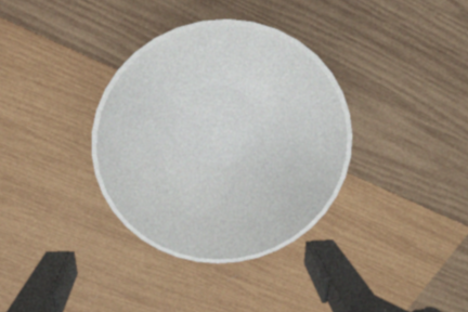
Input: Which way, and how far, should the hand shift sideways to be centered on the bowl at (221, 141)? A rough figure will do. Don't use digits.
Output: three centimetres right
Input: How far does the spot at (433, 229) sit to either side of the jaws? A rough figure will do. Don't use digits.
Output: twenty-three centimetres right
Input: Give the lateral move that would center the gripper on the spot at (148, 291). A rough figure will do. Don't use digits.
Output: four centimetres left
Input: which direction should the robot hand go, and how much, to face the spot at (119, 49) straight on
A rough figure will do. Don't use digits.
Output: five centimetres left; five centimetres up
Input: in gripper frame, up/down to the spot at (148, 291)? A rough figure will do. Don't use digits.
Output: eighteen centimetres down
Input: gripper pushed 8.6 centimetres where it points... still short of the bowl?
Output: yes
